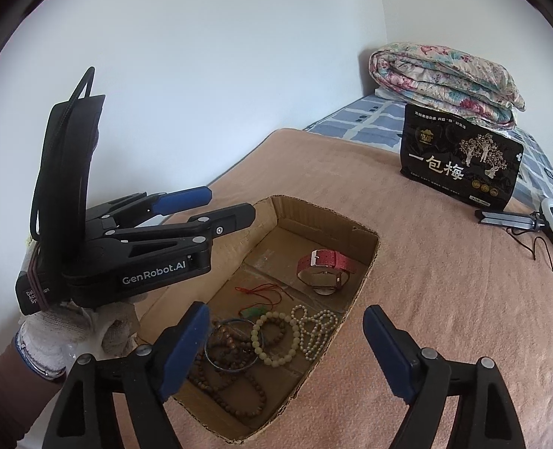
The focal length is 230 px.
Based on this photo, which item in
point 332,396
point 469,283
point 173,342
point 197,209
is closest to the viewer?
point 173,342

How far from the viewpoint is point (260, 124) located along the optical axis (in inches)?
21.91

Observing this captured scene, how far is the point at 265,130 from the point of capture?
57.9 centimetres

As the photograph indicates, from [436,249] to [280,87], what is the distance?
545mm

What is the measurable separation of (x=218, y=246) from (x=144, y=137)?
0.864 ft

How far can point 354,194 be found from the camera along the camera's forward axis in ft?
1.264

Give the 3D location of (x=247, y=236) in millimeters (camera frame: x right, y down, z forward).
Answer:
(-40, 16, 314)

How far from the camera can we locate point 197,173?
0.474 meters

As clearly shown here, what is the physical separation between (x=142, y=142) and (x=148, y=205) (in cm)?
26.1

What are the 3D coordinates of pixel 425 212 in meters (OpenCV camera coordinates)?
(0.248, -0.024, 0.325)

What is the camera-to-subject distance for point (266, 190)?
0.433m

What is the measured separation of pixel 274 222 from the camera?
13.56 inches

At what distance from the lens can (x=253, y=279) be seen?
292 mm

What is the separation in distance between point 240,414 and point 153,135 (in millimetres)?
449

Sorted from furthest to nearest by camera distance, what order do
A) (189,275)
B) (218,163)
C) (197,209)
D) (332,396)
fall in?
(218,163)
(197,209)
(332,396)
(189,275)

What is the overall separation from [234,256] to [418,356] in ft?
0.869

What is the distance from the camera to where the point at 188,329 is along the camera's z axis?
3.32 inches

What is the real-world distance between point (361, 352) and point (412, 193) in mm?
294

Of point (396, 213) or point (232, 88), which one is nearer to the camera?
point (396, 213)

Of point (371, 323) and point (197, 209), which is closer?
point (371, 323)

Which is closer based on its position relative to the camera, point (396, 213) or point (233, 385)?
point (233, 385)

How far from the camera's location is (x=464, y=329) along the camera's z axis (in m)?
0.182

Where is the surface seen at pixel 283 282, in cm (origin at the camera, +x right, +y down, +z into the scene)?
(0.9, 7.2, 27.9)
